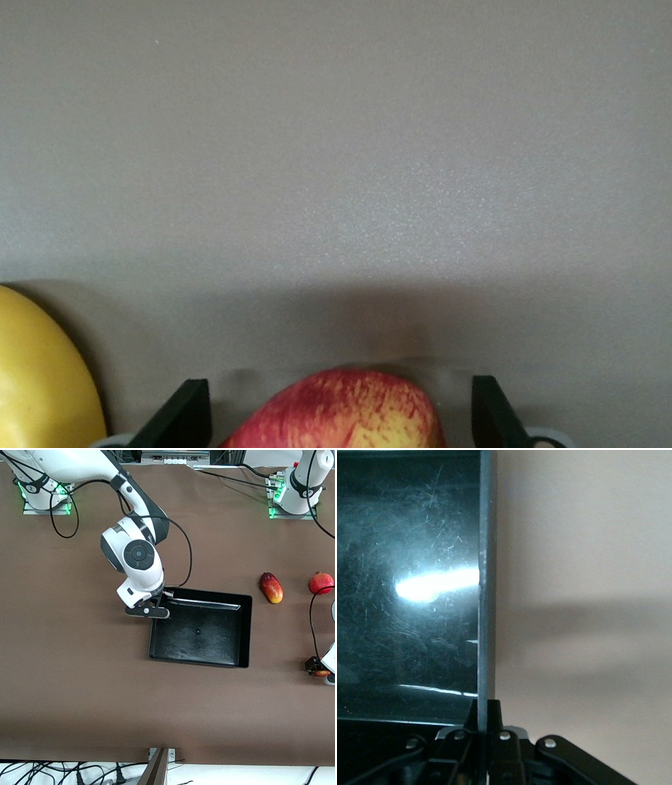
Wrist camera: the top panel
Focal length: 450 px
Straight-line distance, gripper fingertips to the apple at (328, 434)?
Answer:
5.1cm.
